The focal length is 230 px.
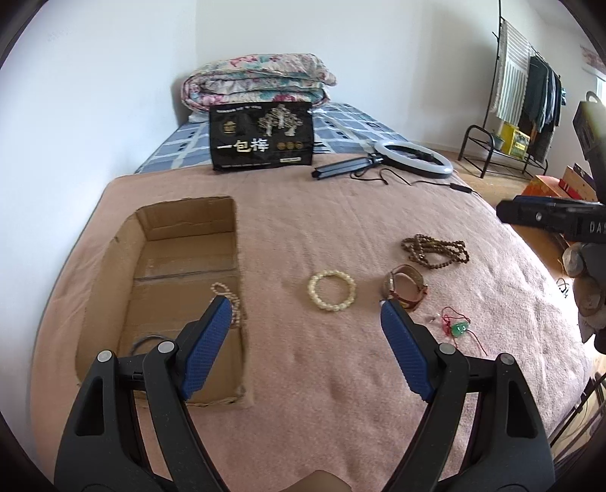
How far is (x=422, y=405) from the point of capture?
0.541ft

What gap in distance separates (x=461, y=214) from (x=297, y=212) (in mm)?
348

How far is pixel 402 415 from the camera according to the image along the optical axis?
16.0 cm

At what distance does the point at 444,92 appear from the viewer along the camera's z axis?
1427 mm

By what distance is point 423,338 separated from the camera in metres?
0.075

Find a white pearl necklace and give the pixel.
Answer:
(227, 295)

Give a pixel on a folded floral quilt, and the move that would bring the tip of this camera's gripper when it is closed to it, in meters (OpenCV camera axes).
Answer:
(258, 81), offset (-0.213, -0.763, 0.763)

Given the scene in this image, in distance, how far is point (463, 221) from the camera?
1.308ft

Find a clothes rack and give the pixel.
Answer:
(527,98)

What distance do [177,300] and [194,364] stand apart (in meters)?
0.208

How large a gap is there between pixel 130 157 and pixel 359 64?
150.9cm

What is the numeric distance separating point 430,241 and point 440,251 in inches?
0.90

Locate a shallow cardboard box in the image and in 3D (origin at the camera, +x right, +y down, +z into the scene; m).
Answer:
[114, 273], at (-0.234, 0.043, 0.216)

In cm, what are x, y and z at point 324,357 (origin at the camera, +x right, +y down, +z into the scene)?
(2.1, 11.8, 21.0)

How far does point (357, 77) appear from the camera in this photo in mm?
1324

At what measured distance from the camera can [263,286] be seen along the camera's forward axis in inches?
10.75

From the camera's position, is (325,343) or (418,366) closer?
(418,366)

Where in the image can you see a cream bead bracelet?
[332, 290]

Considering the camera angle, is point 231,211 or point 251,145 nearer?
point 231,211

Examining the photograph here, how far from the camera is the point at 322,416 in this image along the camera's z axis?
0.165 m

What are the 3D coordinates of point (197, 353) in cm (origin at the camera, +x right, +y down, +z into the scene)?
(-3.9, 4.2, 7.1)

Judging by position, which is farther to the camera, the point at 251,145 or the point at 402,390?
the point at 251,145

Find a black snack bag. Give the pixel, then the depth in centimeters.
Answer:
[261,136], 47.3 centimeters
